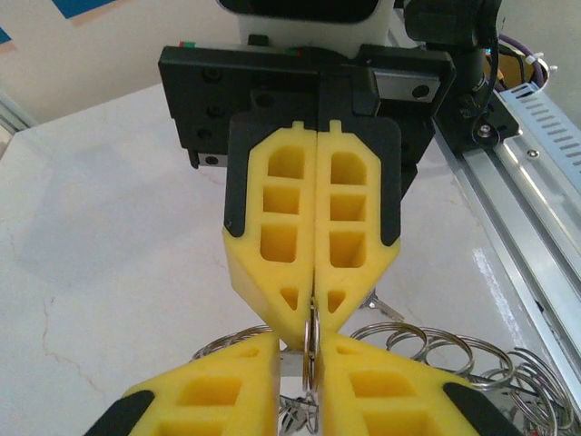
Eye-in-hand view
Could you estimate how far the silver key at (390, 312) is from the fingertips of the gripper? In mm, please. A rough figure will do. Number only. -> 230
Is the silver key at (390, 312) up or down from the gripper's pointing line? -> down
